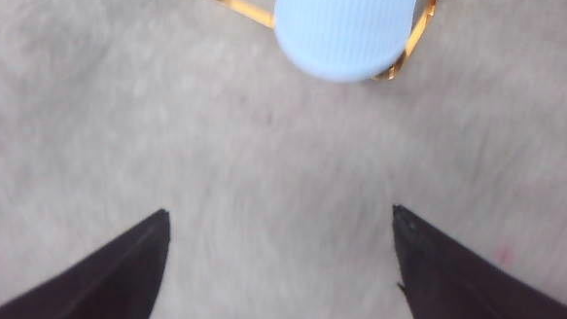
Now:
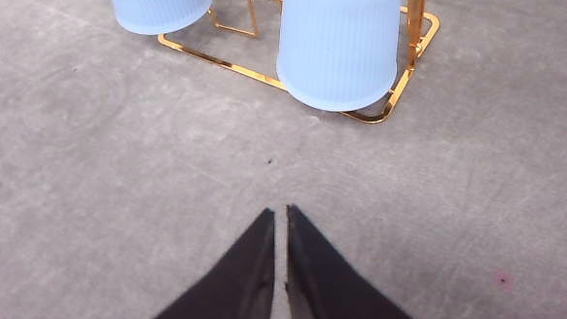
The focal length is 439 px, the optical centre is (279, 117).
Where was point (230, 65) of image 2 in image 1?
[223, 0]
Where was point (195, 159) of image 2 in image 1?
[191, 115]
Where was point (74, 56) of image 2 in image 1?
out of view
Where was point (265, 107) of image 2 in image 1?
[263, 54]
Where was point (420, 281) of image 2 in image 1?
hidden
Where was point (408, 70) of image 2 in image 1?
[427, 14]
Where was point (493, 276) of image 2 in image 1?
[492, 256]
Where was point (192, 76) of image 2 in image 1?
[181, 11]
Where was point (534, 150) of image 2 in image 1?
[556, 116]
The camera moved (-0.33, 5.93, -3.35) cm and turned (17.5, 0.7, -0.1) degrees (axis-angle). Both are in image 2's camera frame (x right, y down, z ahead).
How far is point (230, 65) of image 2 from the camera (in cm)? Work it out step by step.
Match in image 1: (223, 0)
Lens distortion: small
Without the rotation = (223, 0) rotated by (-17.5, -0.7, 0.1) degrees = (220, 137)
Disparity in y = 137 - 65 = 72 px
Pixels from centre = 137 - 117 = 20 px
Depth = (focal length * move down - pixels from centre * move ahead) / disparity = (439 * 5.93 - 20 * (-3.35)) / 72 = (2603.27 - (-67)) / 72 = 2670.27 / 72 = 37.1 cm
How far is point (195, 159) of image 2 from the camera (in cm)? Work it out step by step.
Match in image 1: (191, 115)
Lens distortion: small
Without the rotation = (191, 115) rotated by (-17.5, -0.7, 0.1) degrees = (181, 253)
Disparity in y = 253 - 159 = 94 px
Pixels from centre = 253 - 117 = 136 px
Depth = (focal length * move down - pixels from centre * move ahead) / disparity = (439 * 5.93 - 136 * (-3.35)) / 94 = (2603.27 - (-455.6)) / 94 = 3058.87 / 94 = 32.5 cm
